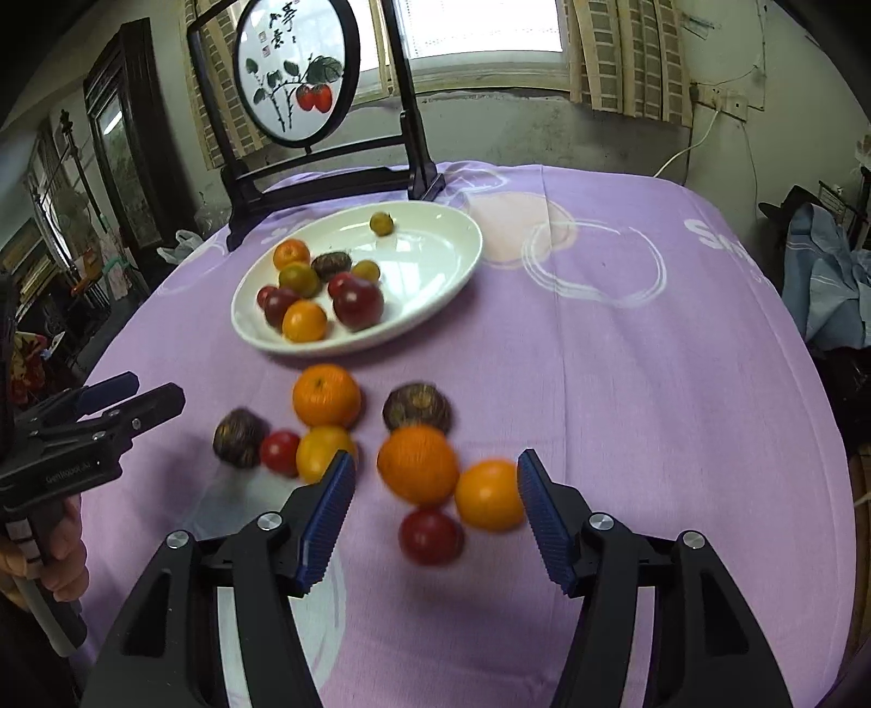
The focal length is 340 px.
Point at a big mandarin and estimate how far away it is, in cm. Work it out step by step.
Position in the image: (418, 468)
Edge pixels: (390, 435), (450, 495)
Apparent size = √((450 - 390)² + (495 - 435)²) = 85 px
Actual size ≈ 4.2 cm
Depth = focal length · actual size / apparent size = 340 · 4.2 / 85 = 16.8 cm
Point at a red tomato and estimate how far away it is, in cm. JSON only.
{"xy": [430, 537], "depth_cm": 14.4}
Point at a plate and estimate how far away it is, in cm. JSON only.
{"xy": [428, 259], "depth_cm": 32.4}
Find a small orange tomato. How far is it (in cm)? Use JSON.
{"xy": [288, 251], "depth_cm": 32.8}
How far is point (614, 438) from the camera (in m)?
0.18
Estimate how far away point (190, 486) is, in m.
0.20
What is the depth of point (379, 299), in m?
0.25
